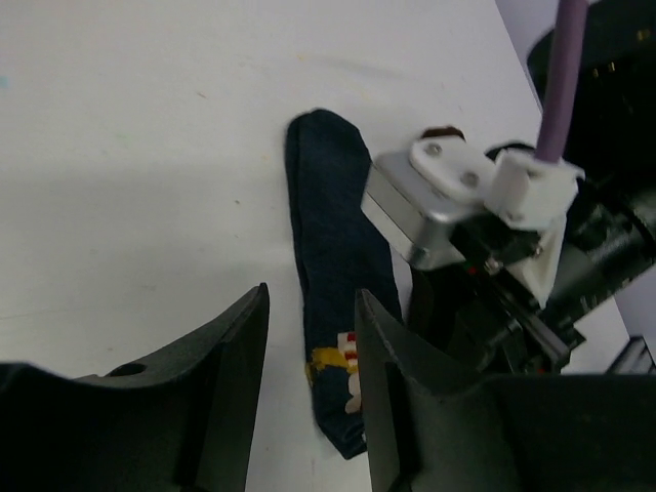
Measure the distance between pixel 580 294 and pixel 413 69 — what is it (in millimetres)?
339

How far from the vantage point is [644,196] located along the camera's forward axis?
176mm

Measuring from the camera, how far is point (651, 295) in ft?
2.044

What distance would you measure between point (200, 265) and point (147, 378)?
0.544 feet

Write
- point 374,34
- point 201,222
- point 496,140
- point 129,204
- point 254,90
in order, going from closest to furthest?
point 129,204 < point 201,222 < point 254,90 < point 374,34 < point 496,140

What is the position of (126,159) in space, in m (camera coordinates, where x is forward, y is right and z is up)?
(0.217, -0.109, 0.049)

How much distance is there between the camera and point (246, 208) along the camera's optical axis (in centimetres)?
25.6

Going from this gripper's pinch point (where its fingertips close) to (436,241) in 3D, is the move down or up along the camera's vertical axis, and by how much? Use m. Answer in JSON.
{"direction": "up", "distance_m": 0.020}

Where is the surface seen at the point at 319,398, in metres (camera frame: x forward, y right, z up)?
(0.240, -0.004, -0.090)

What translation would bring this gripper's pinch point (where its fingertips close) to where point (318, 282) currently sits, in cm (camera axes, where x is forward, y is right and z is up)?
(11.6, 0.0, -0.5)

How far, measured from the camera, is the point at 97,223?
200 mm

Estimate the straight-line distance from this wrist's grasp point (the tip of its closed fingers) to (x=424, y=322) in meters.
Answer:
0.081

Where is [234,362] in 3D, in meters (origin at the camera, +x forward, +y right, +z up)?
(0.095, -0.022, -0.027)

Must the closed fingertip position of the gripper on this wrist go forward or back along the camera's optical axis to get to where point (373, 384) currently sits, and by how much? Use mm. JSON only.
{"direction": "back", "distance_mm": 63}

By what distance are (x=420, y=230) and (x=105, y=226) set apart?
16.0cm

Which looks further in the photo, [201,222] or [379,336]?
[201,222]

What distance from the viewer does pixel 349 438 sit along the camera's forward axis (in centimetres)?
22.2

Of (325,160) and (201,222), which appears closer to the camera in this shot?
(201,222)

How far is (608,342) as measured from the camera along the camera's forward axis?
56.2cm

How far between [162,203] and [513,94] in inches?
22.61

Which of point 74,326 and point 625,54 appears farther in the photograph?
point 74,326

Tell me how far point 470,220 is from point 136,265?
6.52 inches

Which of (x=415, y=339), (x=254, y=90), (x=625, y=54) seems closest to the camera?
(x=415, y=339)

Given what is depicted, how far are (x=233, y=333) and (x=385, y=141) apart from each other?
1.007 feet

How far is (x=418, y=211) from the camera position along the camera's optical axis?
0.126 metres

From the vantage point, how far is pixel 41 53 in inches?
8.10

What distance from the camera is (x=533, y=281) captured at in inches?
5.94
